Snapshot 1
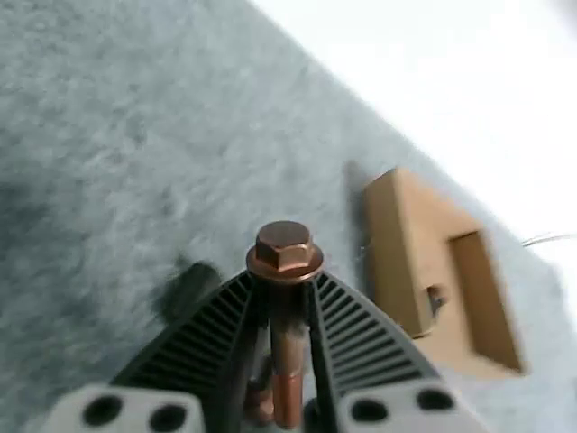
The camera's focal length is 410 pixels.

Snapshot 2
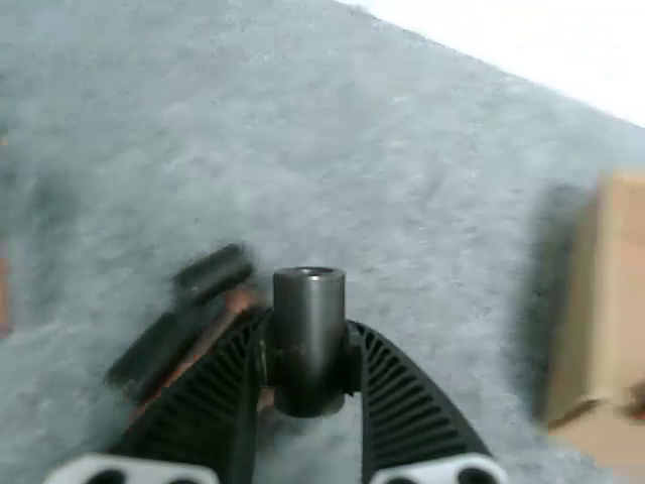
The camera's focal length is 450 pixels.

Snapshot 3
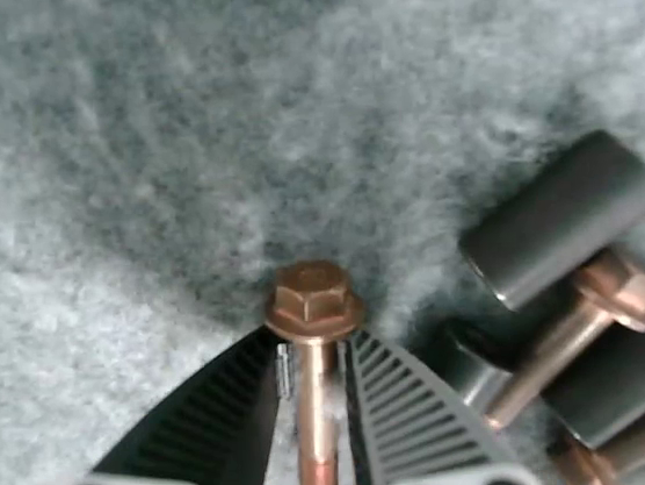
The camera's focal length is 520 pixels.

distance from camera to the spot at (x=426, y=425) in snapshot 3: 8.9 centimeters
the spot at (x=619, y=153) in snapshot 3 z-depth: 8.9 centimeters
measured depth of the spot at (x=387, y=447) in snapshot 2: 8.3 centimeters
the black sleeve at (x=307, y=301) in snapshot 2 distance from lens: 11.3 centimeters
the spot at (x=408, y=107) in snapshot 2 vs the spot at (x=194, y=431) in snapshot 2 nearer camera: the spot at (x=194, y=431) in snapshot 2
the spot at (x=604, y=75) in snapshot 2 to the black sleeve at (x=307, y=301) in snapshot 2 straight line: 36.1 centimeters
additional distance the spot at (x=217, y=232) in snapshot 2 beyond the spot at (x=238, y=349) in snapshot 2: 11.7 centimeters
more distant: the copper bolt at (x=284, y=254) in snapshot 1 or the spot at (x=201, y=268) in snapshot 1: the spot at (x=201, y=268) in snapshot 1
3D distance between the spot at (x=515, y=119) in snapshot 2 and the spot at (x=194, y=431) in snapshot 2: 32.9 centimeters
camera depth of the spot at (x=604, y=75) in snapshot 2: 35.9 centimeters
